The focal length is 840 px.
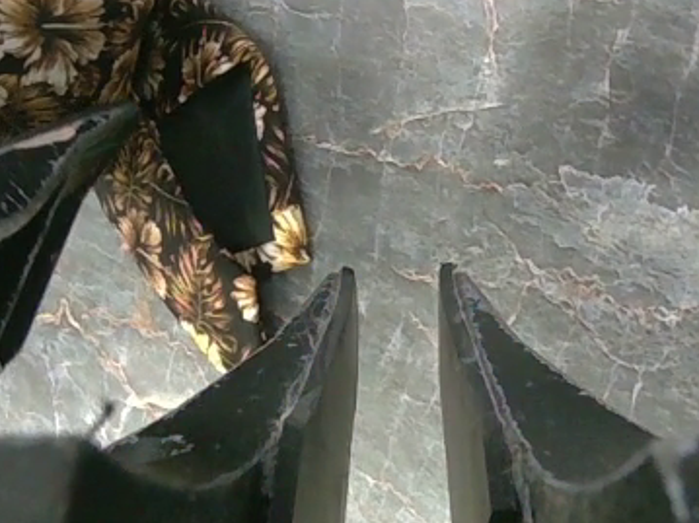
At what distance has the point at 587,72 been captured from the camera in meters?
0.164

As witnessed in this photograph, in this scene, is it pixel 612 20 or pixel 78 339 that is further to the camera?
pixel 78 339

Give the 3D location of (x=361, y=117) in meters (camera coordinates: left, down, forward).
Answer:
(-0.003, -0.035, 0.204)

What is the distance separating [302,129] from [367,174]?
2.5cm

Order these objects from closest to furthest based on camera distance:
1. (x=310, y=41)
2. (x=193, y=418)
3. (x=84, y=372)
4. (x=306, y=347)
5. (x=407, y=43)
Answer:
(x=193, y=418), (x=306, y=347), (x=407, y=43), (x=310, y=41), (x=84, y=372)

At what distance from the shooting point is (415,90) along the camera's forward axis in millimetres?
193

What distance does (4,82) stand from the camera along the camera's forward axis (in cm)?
21.2

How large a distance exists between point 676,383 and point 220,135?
132mm

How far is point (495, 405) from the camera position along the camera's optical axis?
87 mm

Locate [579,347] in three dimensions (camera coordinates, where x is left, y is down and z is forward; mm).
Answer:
(-47, 17, 170)

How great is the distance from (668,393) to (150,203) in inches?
5.95

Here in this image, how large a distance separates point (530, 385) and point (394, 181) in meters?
0.112

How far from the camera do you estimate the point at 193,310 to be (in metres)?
0.239

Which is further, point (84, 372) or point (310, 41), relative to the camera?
point (84, 372)

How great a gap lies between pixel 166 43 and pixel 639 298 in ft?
0.498

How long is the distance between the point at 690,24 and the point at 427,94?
0.061 meters

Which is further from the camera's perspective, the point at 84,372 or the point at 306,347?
the point at 84,372

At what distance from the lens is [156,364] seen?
0.873ft

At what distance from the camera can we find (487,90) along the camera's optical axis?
0.180 metres

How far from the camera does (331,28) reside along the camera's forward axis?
0.684 ft

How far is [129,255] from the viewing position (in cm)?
27.2

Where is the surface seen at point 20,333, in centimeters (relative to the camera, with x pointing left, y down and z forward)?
(8.4, 1.8, 22.3)

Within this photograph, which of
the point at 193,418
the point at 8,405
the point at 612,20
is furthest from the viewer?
the point at 8,405
